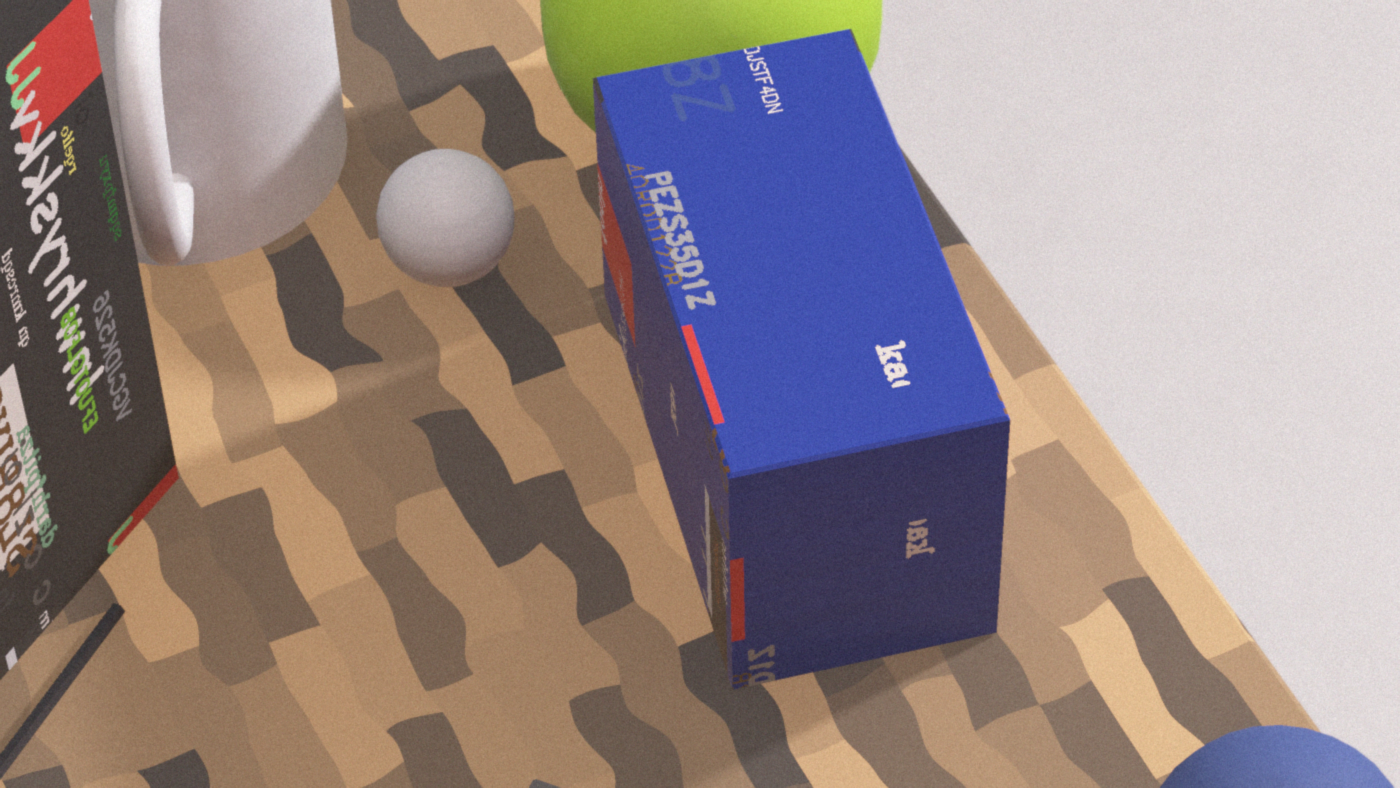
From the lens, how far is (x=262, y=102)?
90.2 cm

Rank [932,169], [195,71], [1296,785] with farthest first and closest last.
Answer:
[932,169], [195,71], [1296,785]

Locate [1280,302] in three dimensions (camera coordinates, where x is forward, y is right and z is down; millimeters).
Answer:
(2094, 314, -50)

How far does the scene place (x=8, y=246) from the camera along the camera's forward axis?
2.567 ft

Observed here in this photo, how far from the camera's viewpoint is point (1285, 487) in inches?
79.11

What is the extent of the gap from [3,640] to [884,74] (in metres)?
1.42

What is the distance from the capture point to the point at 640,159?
0.85 meters

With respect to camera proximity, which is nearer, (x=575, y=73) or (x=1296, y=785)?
(x=1296, y=785)

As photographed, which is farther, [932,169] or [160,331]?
[932,169]

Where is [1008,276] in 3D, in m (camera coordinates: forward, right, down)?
(2.110, 0.168, -0.064)

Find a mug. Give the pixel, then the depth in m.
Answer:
(221,120), 0.898 m

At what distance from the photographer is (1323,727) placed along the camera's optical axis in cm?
190.9

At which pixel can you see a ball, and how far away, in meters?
[445,218], 0.900 meters

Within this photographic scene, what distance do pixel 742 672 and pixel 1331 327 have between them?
1.29 m

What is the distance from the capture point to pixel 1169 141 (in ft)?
7.14

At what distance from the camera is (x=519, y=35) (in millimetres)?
981

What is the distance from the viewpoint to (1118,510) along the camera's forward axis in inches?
34.47

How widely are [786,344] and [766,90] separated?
0.08 meters

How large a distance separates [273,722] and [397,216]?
5.17 inches
